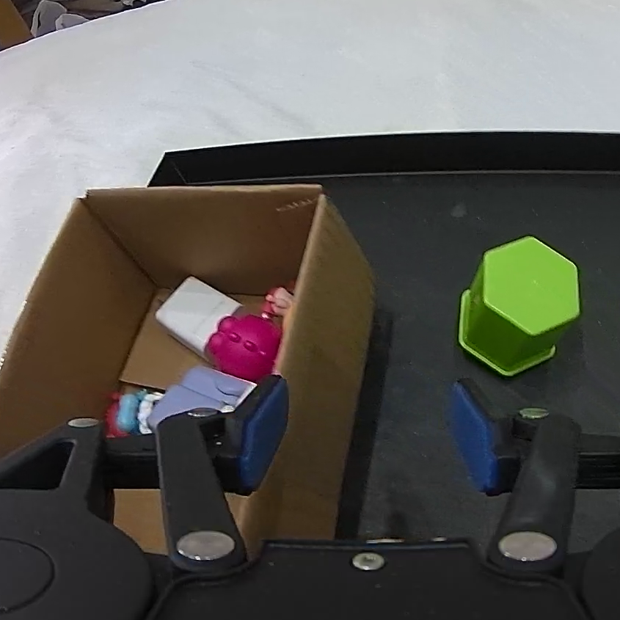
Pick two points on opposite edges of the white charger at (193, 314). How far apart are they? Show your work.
Real size ≈ 3.7 cm
Endpoints: (176, 339), (213, 288)
Size in pixels = √((213 − 176)² + (339 − 288)²) = 63 px
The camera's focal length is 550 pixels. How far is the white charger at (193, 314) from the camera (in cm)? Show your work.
Depth = focal length × real size ÷ size in pixels = 550 × 3.7 ÷ 63 = 32.3 cm
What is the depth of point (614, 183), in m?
0.326
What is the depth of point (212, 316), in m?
0.297
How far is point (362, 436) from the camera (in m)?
0.277
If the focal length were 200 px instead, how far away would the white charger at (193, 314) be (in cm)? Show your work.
Depth = focal length × real size ÷ size in pixels = 200 × 3.7 ÷ 63 = 11.7 cm
